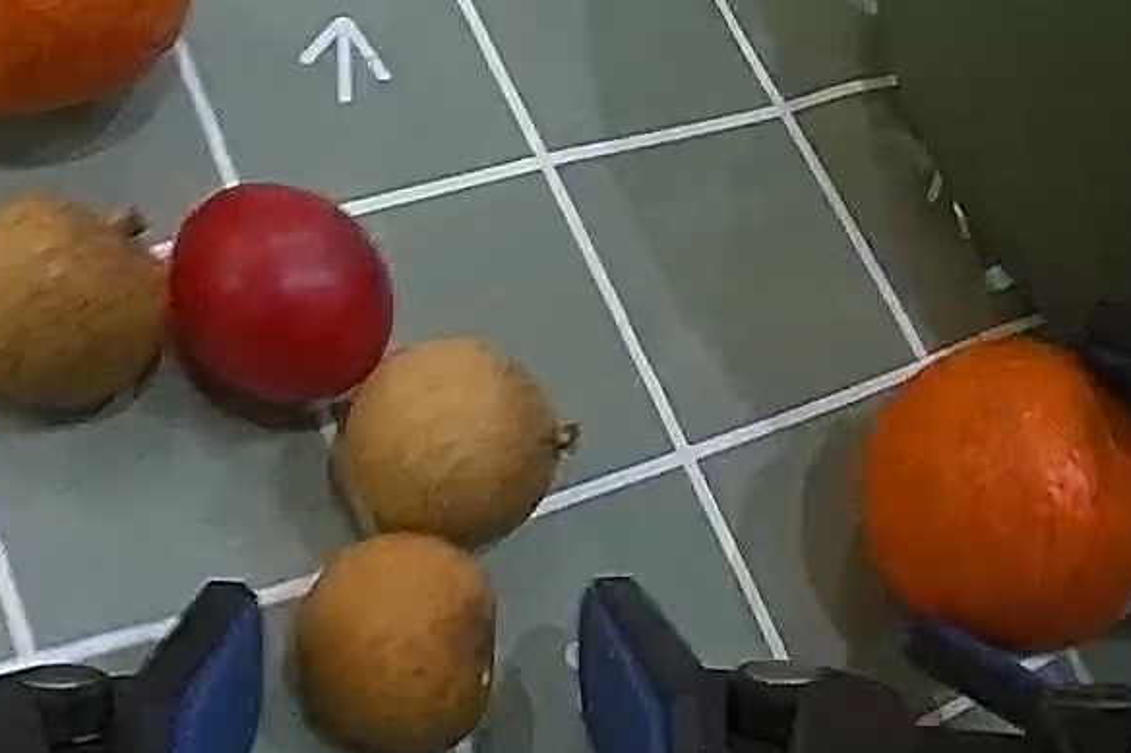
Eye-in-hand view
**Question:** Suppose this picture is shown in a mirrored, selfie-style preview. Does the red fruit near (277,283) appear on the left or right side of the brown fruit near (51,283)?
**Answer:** left

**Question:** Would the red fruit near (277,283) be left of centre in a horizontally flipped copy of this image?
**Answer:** no

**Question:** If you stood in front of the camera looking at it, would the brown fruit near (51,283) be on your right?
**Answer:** yes

